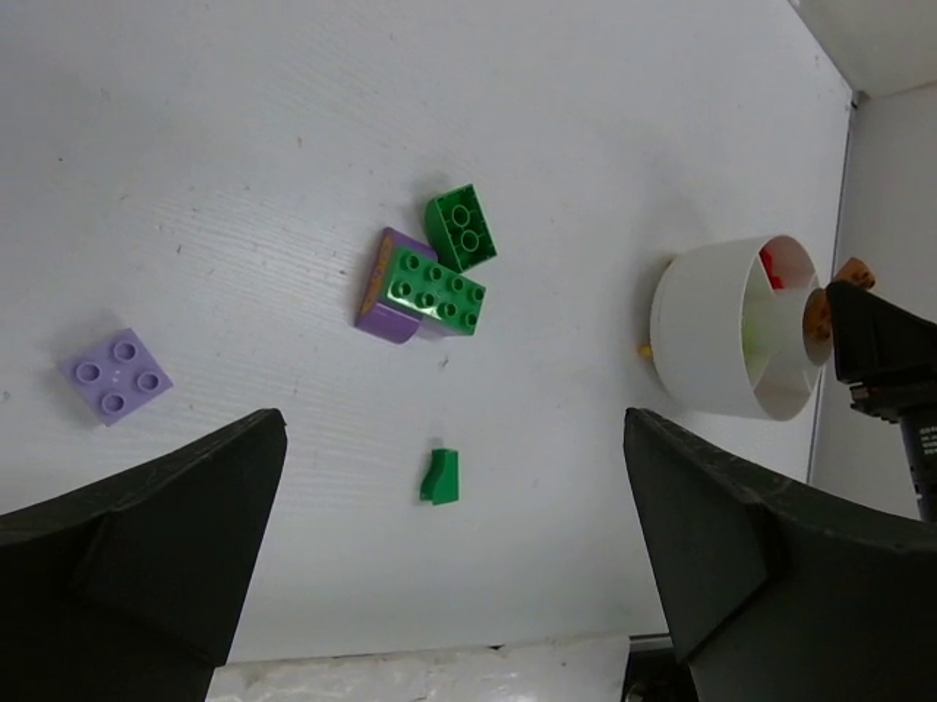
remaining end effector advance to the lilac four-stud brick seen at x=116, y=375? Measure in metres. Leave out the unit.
0.065
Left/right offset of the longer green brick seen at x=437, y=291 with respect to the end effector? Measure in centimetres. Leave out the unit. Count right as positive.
-1.4
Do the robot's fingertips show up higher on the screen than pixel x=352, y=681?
yes
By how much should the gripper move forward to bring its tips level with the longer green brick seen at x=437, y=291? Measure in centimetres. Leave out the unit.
15.6
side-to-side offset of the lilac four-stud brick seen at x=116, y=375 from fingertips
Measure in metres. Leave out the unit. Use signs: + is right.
-0.145
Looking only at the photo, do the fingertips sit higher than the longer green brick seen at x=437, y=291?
no
